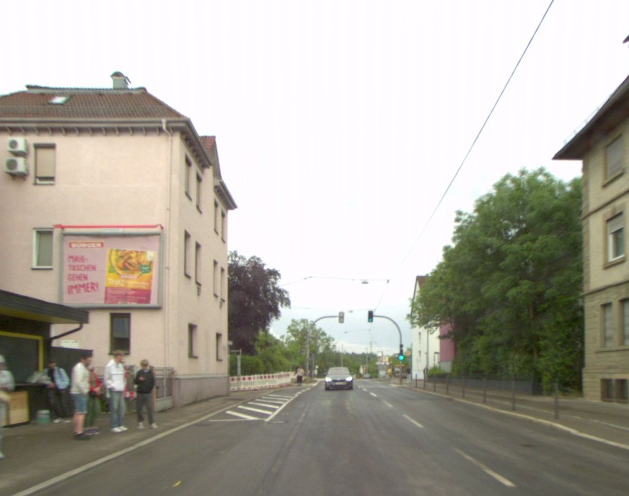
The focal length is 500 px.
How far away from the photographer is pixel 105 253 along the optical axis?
62.6 feet

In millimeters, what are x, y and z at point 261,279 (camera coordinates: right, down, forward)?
(-4260, 2818, 41259)

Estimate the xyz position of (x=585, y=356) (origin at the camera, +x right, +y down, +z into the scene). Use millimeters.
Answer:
(12699, 5026, 22338)

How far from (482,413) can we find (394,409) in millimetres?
2991

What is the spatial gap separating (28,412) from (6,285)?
850cm

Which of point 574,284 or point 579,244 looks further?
point 574,284

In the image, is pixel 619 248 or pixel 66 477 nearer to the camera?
pixel 66 477

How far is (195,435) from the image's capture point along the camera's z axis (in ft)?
38.4

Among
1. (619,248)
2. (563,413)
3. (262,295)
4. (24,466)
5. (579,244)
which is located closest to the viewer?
(24,466)

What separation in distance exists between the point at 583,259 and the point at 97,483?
21.8m

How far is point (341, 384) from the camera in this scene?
30683mm

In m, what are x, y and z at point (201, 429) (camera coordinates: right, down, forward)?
(-3.04, 4.83, 12.69)

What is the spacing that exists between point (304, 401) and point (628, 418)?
1252 centimetres

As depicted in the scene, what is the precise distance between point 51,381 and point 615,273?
63.4 ft

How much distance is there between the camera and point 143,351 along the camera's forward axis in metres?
18.2

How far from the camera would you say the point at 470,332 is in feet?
122

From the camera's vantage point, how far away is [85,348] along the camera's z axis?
60.2ft

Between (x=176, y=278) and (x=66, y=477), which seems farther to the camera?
(x=176, y=278)

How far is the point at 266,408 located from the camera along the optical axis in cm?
1829

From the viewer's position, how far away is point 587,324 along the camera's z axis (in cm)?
2034

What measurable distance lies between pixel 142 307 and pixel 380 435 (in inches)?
443

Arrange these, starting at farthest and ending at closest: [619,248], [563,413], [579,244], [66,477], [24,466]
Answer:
[579,244]
[619,248]
[563,413]
[24,466]
[66,477]

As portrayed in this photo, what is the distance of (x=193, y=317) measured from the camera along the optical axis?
2038 centimetres
